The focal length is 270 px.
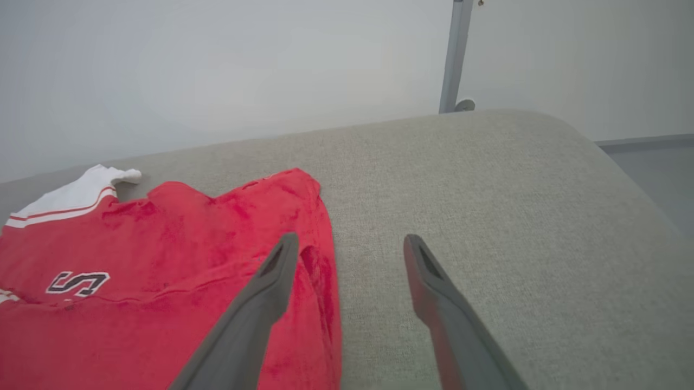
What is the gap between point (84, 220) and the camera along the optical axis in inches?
11.85

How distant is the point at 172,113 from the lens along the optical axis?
1.689 feet

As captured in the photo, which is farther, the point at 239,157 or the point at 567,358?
the point at 239,157

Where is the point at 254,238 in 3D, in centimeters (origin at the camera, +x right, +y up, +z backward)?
(-8.3, -4.0, -24.2)

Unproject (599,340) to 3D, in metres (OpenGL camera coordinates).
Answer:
(0.167, -0.097, -0.170)

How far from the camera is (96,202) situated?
314mm

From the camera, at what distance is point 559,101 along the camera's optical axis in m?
0.608

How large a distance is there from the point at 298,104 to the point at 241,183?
0.262 metres

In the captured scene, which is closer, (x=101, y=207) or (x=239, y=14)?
(x=101, y=207)

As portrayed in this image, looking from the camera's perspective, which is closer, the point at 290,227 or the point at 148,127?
the point at 290,227

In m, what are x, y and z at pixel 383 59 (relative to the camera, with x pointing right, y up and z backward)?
(0.065, 0.236, -0.468)

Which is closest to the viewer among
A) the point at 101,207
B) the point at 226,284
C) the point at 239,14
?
the point at 226,284

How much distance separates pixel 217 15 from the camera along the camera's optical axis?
16.06 inches

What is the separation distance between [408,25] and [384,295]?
0.426 meters

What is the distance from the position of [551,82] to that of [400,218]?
1.910 ft

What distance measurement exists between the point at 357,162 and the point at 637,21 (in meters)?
0.664

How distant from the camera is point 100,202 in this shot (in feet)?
1.026

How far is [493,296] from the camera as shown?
0.639 feet

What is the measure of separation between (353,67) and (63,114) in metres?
0.572

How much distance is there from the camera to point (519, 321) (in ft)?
0.597

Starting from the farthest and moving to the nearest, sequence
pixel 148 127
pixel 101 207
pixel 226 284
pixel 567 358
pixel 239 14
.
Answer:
pixel 148 127 > pixel 239 14 > pixel 101 207 > pixel 226 284 > pixel 567 358

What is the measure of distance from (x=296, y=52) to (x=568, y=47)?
0.542 meters

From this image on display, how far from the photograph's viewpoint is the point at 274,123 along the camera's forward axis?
543mm
